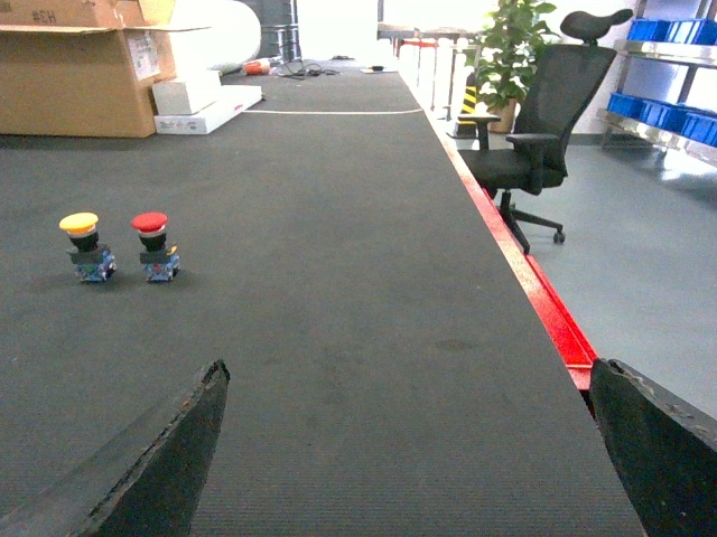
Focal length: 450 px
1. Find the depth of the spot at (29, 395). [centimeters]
38.2 cm from the camera.
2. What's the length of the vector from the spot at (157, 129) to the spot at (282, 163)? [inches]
About 17.2 in, straight-line.
